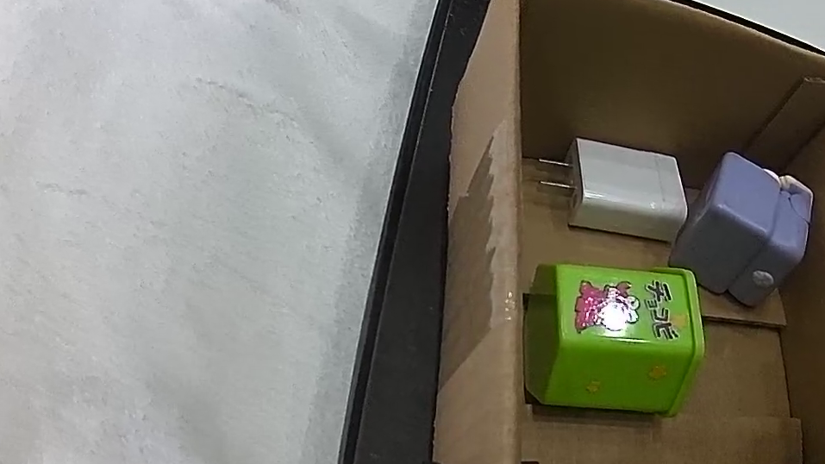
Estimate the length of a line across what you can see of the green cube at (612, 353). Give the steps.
Actual span ≈ 4.4 cm
Edges: (611, 410), (616, 268)
Span in pixels = √((616 - 611)² + (410 - 268)²) = 142 px
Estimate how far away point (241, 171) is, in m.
0.23
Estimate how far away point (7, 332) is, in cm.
18.5
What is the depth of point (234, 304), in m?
0.21
